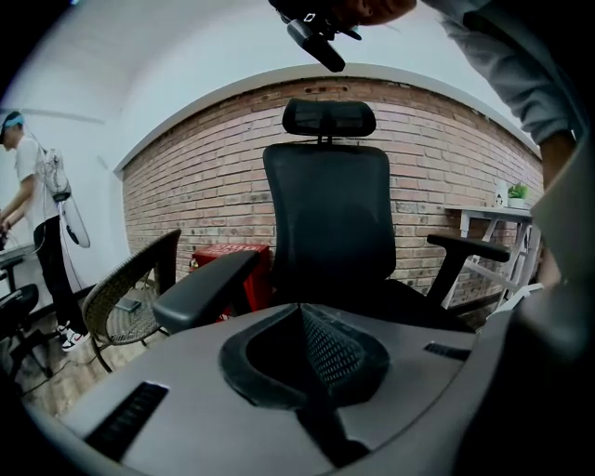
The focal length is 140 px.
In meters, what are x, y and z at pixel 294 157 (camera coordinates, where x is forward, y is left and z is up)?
(0.510, 0.013, 0.303)

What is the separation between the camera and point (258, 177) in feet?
2.40

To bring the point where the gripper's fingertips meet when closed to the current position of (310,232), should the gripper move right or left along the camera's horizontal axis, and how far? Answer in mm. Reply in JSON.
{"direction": "right", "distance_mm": 35}

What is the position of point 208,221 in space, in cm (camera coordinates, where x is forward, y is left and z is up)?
(87.5, 61.3, 9.1)

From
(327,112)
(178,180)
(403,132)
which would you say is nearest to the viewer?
(327,112)

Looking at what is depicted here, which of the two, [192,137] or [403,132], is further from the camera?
[192,137]

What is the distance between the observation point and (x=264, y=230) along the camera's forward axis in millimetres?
771

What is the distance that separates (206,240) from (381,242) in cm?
105.4

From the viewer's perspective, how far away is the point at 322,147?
0.52 m

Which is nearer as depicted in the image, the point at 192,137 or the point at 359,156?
the point at 359,156

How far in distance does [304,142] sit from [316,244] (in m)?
0.53

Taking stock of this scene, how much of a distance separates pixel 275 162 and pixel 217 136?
65.7cm

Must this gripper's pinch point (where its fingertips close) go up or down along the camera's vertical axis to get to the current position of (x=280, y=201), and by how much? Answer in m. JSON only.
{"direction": "up", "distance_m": 0.177}

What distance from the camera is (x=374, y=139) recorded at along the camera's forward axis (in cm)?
55.4

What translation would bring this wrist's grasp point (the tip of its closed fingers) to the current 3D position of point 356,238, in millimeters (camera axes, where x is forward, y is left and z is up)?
(368, -202, 40)

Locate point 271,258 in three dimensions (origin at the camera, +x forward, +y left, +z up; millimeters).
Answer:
(731, 136, -128)

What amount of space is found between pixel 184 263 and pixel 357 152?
4.864 ft

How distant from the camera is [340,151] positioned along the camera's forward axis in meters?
0.52

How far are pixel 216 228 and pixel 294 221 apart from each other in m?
0.65

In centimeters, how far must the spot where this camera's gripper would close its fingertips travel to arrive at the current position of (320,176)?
48.7

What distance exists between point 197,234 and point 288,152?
2.917ft

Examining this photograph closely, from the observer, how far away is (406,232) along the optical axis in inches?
22.94

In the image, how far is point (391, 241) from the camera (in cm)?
47.6

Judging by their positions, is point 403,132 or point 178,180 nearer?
point 403,132

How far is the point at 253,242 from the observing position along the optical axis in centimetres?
80.3

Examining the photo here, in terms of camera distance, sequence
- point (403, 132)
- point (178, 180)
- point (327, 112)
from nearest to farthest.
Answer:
point (327, 112) → point (403, 132) → point (178, 180)

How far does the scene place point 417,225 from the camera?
56.1 centimetres
